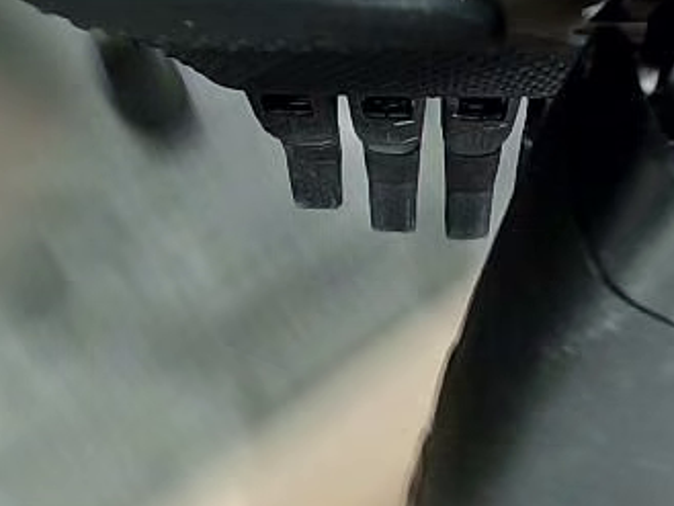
Question: Is the spot at (484, 52) in excess of 9cm from the lens?
(A) Yes (B) No
Answer: B

Question: Is the spot at (511, 85) in excess of 5.9cm from the lens?
(A) No (B) Yes
Answer: B

Question: Is the spot at (480, 109) in excess of 7cm from the lens?
(A) Yes (B) No
Answer: A

Question: Is the spot at (253, 66) in excess of 19cm from the lens?
(A) Yes (B) No
Answer: B

Question: Is the spot at (179, 56) in excess of 13cm from the lens?
(A) No (B) Yes
Answer: A

